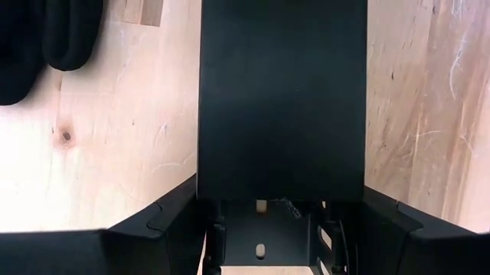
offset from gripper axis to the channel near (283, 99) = right: 0.1 centimeters, then up: 4.1 centimeters
